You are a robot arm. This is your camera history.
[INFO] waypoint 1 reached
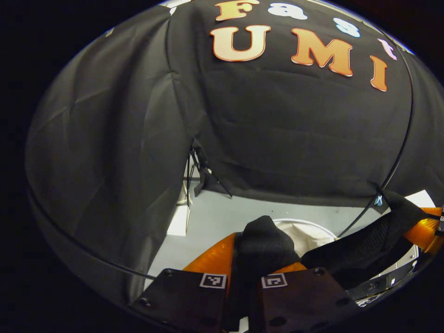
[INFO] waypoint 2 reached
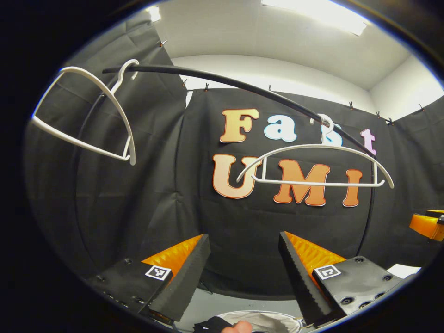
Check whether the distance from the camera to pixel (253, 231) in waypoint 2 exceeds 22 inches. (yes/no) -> yes
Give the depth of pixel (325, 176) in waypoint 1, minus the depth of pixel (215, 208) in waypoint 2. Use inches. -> -8.2 inches
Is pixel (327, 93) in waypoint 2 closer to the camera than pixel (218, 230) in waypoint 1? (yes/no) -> no
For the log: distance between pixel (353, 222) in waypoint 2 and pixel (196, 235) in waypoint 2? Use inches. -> about 42.4 inches
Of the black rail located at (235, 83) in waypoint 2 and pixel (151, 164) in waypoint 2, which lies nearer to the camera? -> the black rail located at (235, 83) in waypoint 2
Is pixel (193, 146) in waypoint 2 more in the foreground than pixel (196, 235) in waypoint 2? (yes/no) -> no
